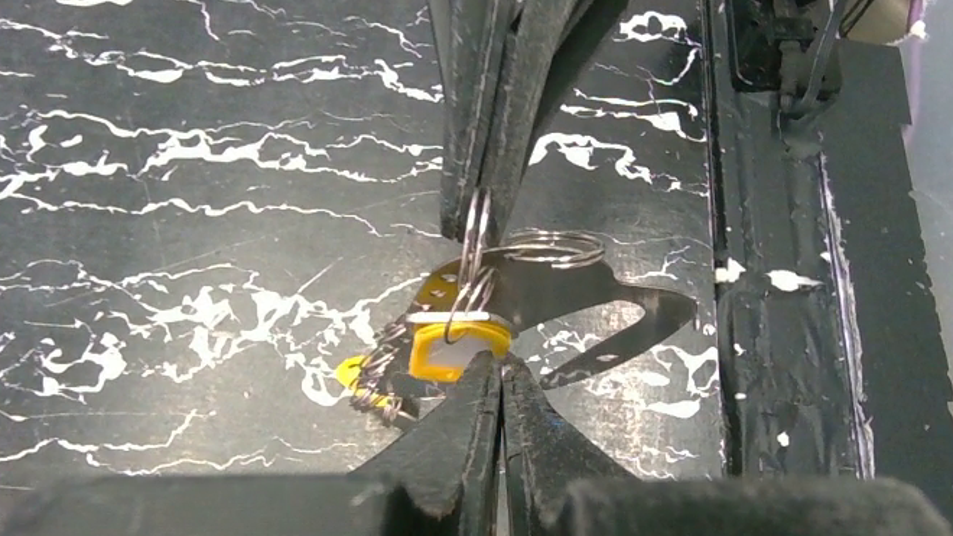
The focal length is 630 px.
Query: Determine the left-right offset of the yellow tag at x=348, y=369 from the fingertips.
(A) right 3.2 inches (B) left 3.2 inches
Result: (B)
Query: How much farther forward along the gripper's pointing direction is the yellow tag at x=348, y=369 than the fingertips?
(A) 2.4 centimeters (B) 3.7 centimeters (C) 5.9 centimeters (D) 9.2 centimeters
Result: (D)
